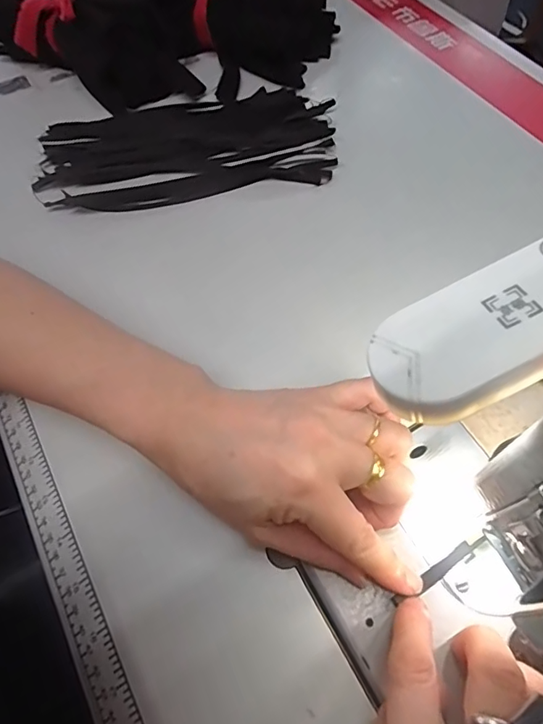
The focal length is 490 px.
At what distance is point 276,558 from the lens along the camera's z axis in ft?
0.836

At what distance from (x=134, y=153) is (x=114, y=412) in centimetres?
23.0

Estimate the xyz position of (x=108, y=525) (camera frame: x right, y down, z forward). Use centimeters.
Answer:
(-8.6, 8.6, 26.9)

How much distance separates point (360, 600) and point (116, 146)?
13.87 inches

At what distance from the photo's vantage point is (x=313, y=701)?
22.8 cm

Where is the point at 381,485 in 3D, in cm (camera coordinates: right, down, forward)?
(5.0, 5.5, 22.5)

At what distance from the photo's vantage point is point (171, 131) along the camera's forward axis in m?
0.384

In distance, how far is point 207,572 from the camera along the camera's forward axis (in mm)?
251

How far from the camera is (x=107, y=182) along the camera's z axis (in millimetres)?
375

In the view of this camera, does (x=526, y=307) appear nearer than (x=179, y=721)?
Yes

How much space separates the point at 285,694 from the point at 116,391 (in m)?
0.158

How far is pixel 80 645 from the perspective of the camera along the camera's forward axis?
0.839 feet

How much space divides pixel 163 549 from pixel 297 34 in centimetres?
41.3

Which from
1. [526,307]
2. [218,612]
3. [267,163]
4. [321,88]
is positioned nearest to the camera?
[526,307]

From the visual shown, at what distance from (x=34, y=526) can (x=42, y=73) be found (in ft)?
1.330

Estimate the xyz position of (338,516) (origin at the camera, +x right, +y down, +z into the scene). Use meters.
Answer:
(0.030, 0.067, 0.219)

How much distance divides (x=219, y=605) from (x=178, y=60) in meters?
0.454

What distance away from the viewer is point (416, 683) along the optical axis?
0.193 m

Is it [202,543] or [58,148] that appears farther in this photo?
[58,148]

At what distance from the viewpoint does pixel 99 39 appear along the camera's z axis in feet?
1.296

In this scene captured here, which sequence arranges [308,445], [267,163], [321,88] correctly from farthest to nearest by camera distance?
[321,88], [267,163], [308,445]

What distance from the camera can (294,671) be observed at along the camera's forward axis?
23.4cm

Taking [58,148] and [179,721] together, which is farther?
[58,148]
